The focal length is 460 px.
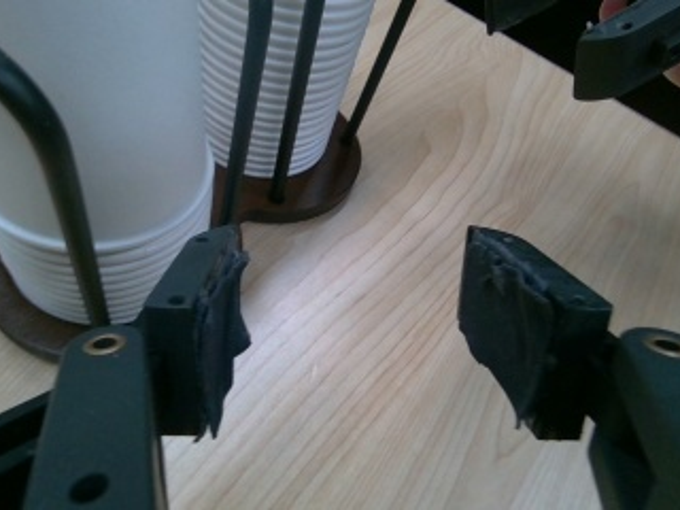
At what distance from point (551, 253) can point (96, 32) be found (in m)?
0.256

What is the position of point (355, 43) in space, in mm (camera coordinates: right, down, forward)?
(7, -93, 203)

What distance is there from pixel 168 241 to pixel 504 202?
0.216m

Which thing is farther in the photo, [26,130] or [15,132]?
[15,132]

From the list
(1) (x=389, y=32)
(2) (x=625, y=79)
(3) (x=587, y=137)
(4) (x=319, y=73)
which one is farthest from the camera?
(3) (x=587, y=137)

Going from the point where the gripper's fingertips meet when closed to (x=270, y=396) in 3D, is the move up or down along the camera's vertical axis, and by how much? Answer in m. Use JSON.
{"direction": "down", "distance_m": 0.048}

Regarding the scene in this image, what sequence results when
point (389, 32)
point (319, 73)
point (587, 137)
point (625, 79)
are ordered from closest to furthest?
point (625, 79) < point (319, 73) < point (389, 32) < point (587, 137)

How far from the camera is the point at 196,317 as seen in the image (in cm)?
7.2

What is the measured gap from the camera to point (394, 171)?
0.282 meters

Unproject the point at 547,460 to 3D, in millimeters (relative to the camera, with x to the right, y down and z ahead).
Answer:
(86, 86, 199)

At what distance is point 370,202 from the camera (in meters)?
0.260

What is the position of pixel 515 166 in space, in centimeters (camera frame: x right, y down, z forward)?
(11.7, -5.9, 31.8)

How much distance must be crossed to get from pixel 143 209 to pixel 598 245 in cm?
26.9

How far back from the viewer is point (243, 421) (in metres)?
0.172

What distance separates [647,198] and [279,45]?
0.292 metres

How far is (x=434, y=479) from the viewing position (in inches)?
7.09

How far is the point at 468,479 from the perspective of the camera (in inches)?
7.25

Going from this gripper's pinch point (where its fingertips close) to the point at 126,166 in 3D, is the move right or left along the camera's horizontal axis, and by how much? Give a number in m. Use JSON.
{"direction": "left", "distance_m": 0.057}

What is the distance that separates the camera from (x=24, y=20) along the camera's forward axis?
0.271 ft

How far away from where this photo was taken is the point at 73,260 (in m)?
0.113

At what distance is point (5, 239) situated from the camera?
0.128 m

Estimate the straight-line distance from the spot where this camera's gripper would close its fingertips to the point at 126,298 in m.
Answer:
0.084

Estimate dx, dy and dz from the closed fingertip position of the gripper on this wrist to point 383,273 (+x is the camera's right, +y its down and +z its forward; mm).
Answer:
(20, 1, 119)

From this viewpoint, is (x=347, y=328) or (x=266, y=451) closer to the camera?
(x=266, y=451)

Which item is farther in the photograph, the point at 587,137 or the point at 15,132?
the point at 587,137

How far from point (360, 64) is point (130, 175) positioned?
0.264m
